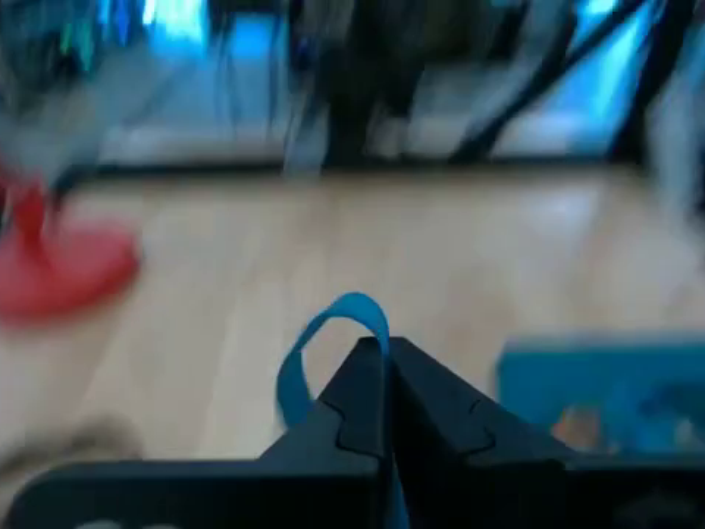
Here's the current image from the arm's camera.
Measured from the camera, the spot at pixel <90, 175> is 60.5 cm away.
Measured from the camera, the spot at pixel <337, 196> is 57.9 cm away.
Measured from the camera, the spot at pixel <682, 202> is 54.3 cm away.
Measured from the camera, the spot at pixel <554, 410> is 29.1 cm away.
